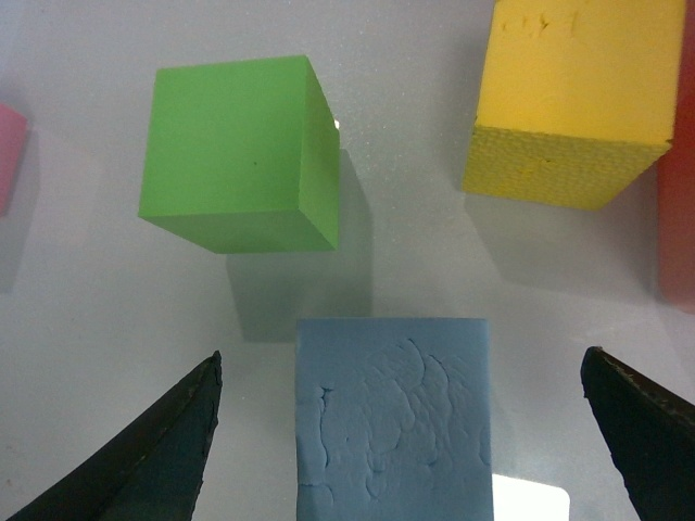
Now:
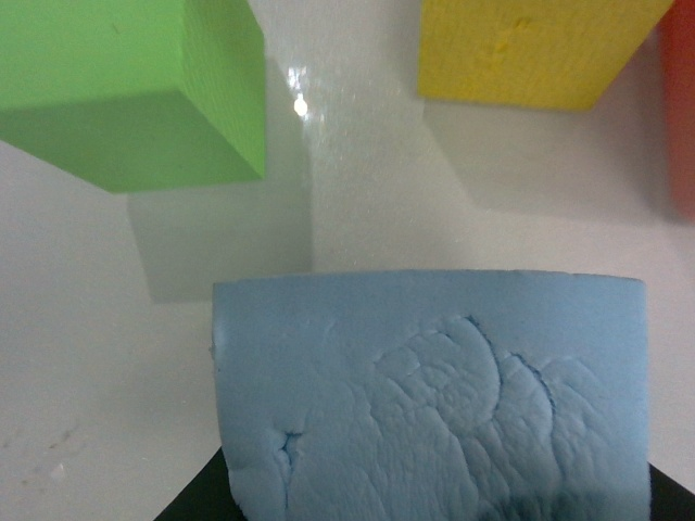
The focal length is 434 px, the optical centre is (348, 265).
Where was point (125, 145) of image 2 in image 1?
[244, 232]
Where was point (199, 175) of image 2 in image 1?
[288, 246]
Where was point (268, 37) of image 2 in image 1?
[342, 133]
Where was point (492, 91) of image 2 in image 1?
[520, 193]
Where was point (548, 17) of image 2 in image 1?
[564, 161]
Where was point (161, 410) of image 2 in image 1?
[248, 427]
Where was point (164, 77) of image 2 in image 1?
[289, 200]
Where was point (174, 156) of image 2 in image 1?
[275, 238]
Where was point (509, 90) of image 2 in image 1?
[534, 194]
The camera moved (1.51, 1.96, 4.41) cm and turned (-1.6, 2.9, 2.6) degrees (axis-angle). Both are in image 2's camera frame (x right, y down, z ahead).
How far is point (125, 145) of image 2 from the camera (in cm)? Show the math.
Same point in image 1: (244, 232)
Lens distortion: small
Corrected for the turn = (244, 232) rotated by (1.6, -2.9, -2.6) degrees = (218, 225)
Shift in x = 218 − 125 = 93 px
Pixels from centre = 218 − 348 = -130 px
Depth = (focal length × move right − pixels from centre × move ahead) / shift = (434 × 1.51 − (-130) × 4.41) / 93 = (655.34 − (-573.3)) / 93 = 1228.64 / 93 = 13.2 cm
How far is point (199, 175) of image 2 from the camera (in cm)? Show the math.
Same point in image 1: (288, 246)
Lens distortion: small
Corrected for the turn = (288, 246) rotated by (1.6, -2.9, -2.6) degrees = (264, 237)
Shift in x = 264 − 199 = 65 px
Pixels from centre = 264 − 348 = -84 px
Depth = (focal length × move right − pixels from centre × move ahead) / shift = (434 × 1.51 − (-84) × 4.41) / 65 = (655.34 − (-370.44)) / 65 = 1025.78 / 65 = 15.8 cm
